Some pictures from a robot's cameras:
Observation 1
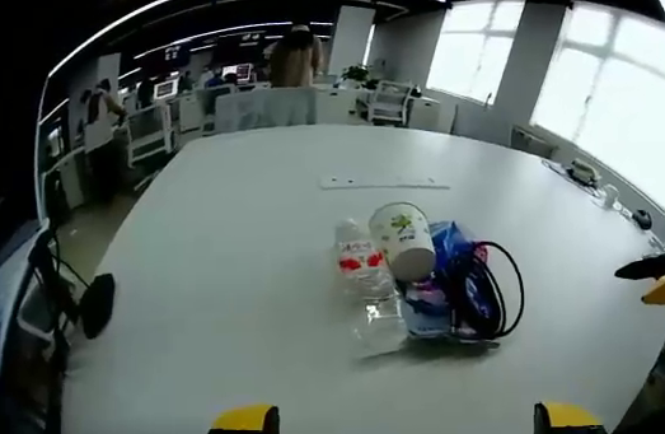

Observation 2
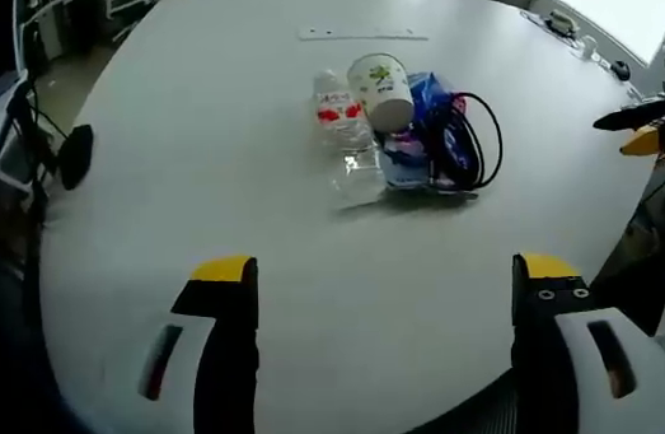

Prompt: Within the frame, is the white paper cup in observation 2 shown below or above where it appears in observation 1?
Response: Above.

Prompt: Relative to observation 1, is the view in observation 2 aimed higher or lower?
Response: Lower.

